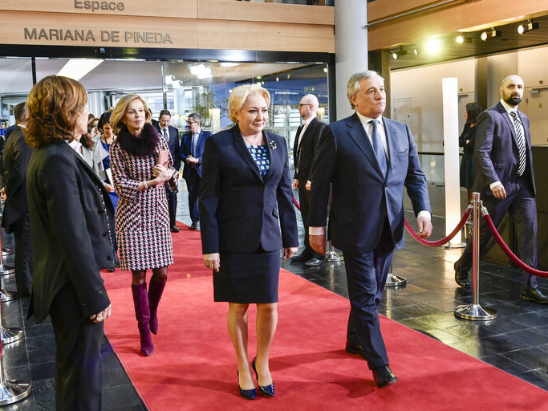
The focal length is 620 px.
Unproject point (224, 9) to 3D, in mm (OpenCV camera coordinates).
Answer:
(-895, -3527, 11223)

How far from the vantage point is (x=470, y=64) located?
52.7 ft

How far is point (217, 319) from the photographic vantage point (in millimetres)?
5287

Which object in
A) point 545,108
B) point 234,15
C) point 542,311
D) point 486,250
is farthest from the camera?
point 545,108

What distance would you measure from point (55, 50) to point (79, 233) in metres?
8.45

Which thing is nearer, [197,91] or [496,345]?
[496,345]

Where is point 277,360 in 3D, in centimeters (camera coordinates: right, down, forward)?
(2, 106, 429)

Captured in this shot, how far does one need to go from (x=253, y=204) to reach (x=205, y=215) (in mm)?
282

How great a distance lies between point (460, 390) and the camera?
3.71 meters

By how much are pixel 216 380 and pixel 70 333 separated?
1527 millimetres

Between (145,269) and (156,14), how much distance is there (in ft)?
24.1

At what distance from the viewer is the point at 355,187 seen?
12.5ft

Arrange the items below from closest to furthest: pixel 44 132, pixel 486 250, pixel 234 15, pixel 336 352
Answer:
pixel 44 132 < pixel 336 352 < pixel 486 250 < pixel 234 15

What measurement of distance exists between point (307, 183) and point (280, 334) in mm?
2341

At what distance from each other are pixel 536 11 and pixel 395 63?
351 inches

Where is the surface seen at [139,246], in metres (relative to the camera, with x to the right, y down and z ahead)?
(-0.95, 0.29, 4.39)

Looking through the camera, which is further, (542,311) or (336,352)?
(542,311)

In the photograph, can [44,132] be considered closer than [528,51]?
Yes

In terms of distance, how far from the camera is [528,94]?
1462 cm

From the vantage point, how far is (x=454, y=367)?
13.4 feet

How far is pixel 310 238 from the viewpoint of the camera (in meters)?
3.84

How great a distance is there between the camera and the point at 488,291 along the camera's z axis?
5997mm

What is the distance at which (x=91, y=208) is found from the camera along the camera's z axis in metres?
2.66
